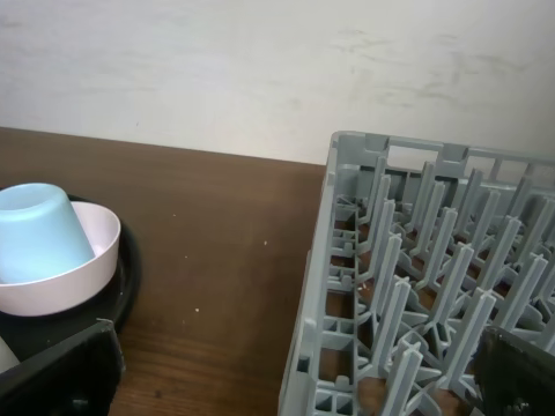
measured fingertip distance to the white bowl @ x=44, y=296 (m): 0.269
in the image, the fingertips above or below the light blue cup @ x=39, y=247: below
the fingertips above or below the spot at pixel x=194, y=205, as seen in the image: below
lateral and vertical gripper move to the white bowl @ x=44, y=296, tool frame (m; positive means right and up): -0.192, -0.107
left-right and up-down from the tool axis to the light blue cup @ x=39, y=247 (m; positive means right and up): -0.199, -0.076
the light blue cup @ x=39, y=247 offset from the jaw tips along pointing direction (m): 0.173
